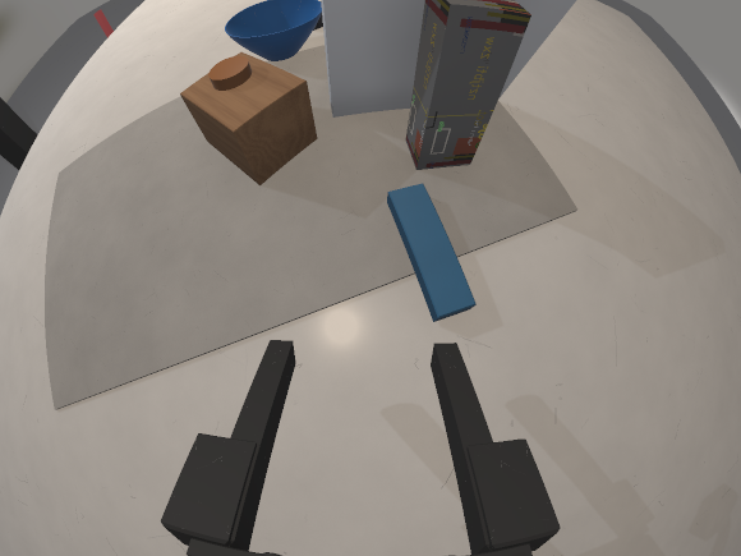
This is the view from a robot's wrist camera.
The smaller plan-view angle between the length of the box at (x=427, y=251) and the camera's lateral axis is 72 deg.
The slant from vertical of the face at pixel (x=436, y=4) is 0 deg.
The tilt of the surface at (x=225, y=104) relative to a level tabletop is 0 deg.
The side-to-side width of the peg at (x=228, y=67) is 2.9 cm.
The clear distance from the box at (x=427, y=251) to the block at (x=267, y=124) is 7.9 cm.
